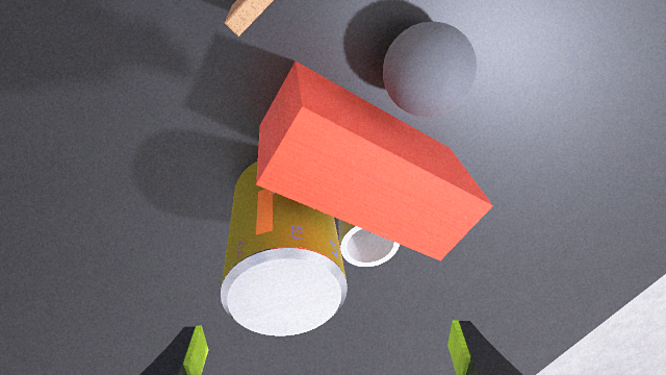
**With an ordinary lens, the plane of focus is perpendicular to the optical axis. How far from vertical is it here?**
55°

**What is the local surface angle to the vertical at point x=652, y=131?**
90°

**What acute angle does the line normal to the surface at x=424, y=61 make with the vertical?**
38°

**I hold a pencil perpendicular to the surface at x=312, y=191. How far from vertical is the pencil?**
0°

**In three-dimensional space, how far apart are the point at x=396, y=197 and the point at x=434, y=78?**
7.2 centimetres

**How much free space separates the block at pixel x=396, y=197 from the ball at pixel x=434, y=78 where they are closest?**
1.4 centimetres

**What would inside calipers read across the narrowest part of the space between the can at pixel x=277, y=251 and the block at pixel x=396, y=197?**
0.7 centimetres

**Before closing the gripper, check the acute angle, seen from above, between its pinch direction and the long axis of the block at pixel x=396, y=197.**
33°

